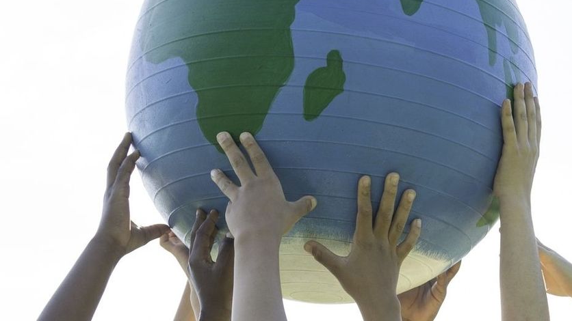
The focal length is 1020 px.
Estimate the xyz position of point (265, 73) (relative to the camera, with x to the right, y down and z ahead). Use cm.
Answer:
(-5, -24, 287)

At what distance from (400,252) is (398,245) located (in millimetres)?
25

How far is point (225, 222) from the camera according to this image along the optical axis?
306 cm

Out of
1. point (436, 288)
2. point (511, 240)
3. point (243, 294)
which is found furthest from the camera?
point (436, 288)

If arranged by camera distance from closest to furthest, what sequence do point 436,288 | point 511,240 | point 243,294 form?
point 243,294, point 511,240, point 436,288

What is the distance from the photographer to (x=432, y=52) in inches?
115

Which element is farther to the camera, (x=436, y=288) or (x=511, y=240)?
(x=436, y=288)

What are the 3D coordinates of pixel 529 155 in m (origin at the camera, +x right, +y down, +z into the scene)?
(0.74, -0.02, 3.05)

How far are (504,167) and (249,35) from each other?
85 cm

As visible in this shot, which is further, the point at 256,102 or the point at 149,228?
the point at 149,228

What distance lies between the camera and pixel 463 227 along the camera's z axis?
10.2 feet

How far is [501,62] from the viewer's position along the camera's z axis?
3.08 metres

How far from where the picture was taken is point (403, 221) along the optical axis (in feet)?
9.56

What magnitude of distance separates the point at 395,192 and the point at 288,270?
48 centimetres

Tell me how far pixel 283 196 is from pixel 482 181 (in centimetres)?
64

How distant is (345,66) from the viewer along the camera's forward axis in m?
2.84

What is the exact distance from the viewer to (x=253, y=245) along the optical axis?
263 centimetres

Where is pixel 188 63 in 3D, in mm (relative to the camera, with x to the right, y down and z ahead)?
(-277, -278, 3009)

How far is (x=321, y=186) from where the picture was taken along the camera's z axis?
2870 millimetres

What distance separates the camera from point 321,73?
9.30 feet

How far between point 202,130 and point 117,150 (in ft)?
1.57

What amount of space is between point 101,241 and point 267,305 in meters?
1.04
